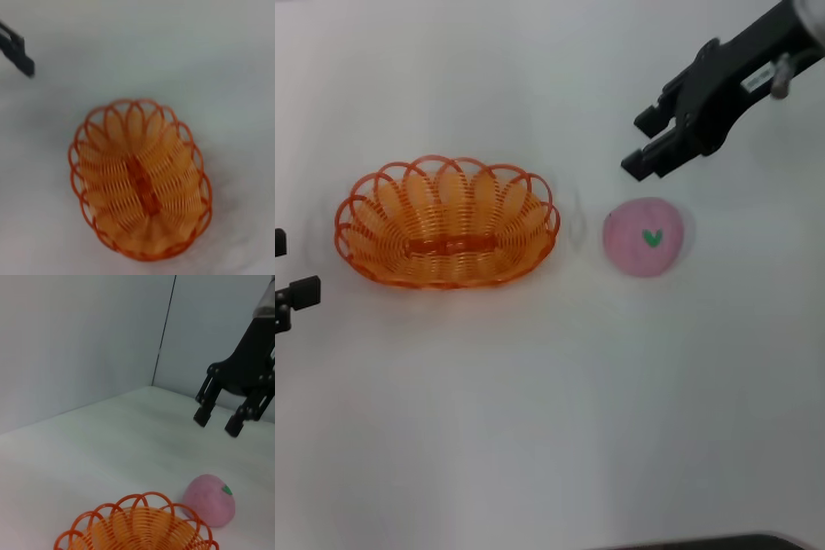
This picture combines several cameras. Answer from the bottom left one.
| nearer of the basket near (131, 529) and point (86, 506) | The basket near (131, 529). |
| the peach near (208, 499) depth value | 0.405 meters. |
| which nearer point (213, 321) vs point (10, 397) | Point (10, 397). |
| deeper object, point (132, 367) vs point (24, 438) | Point (132, 367). |
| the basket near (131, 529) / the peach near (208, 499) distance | 0.108 meters. |
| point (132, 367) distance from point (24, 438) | 0.360 meters. |
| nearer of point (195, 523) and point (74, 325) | Point (195, 523). |
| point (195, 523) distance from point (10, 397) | 0.324 meters. |
